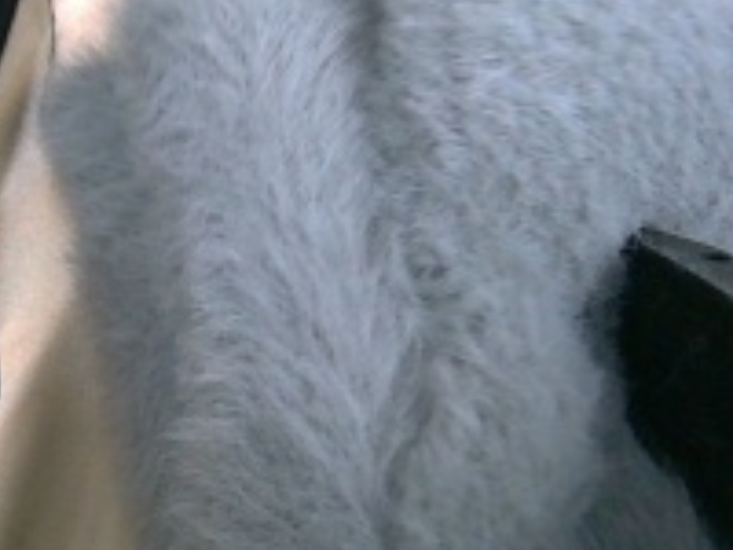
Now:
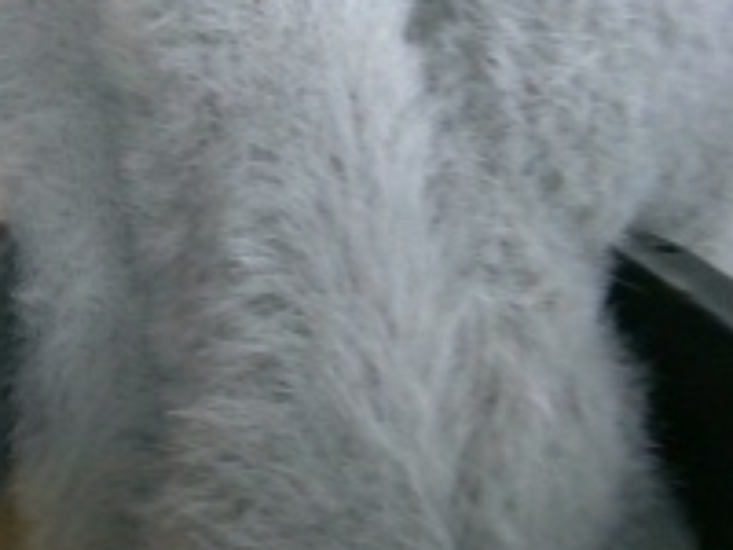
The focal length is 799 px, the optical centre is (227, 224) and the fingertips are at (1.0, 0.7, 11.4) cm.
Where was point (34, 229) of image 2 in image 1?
[122, 279]
